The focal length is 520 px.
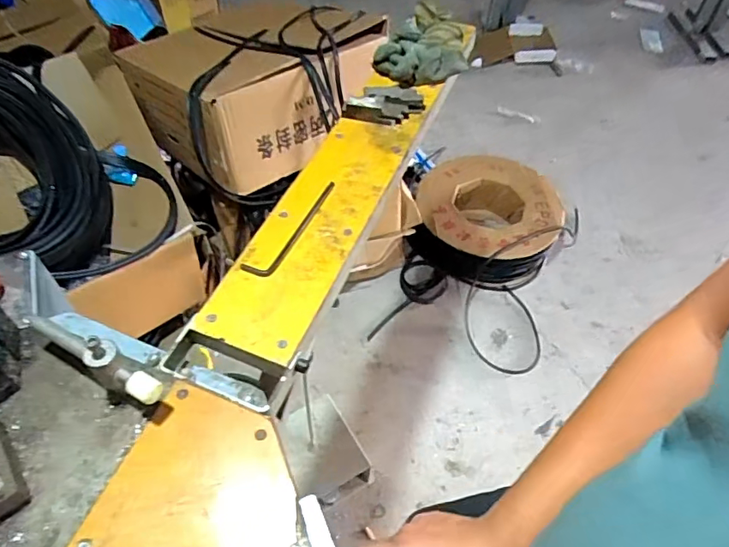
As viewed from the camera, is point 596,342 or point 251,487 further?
point 596,342

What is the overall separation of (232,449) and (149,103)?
117.9 centimetres

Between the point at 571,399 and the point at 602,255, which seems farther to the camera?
the point at 602,255

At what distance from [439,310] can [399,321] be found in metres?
0.132

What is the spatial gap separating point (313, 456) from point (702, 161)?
1.931 metres

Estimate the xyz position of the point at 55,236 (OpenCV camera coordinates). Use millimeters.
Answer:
(-745, -90, 1235)

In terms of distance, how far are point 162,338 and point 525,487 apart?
1298 millimetres

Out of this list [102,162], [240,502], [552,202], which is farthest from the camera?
[552,202]

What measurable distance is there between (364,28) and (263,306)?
105.9 centimetres

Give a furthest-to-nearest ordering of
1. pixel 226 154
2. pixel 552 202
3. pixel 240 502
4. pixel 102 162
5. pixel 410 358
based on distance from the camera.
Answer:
pixel 552 202, pixel 410 358, pixel 102 162, pixel 226 154, pixel 240 502

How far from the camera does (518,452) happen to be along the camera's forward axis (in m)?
1.402

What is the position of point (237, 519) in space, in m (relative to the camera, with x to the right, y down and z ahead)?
(-0.108, 0.208, 0.442)

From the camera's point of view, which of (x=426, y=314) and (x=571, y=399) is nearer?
(x=571, y=399)

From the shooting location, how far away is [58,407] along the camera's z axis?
0.505 m

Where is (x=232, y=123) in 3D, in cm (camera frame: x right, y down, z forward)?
(-30.3, -34.3, 118.8)

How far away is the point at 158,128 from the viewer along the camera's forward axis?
1.412 meters

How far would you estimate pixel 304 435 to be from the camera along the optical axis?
1261mm

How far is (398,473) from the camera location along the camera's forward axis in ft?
4.472

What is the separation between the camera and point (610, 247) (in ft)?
6.124

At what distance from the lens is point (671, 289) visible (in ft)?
5.695

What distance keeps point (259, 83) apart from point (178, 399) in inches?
34.30

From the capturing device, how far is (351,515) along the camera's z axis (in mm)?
1289

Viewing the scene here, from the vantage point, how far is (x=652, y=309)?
66.90 inches
